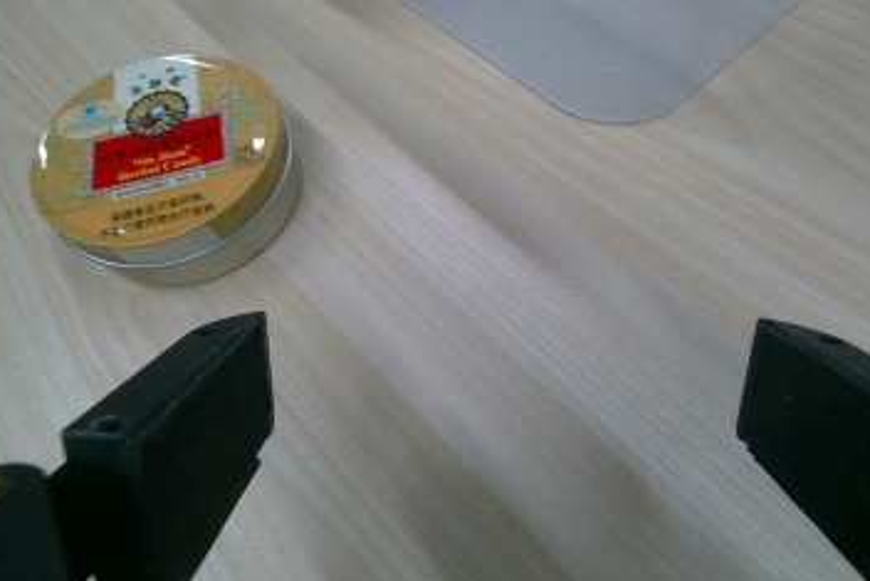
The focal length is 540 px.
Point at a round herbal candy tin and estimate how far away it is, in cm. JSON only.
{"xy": [166, 166], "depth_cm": 14.5}
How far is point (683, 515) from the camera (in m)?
0.123
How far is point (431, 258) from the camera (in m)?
0.155
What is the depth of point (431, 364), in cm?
14.1
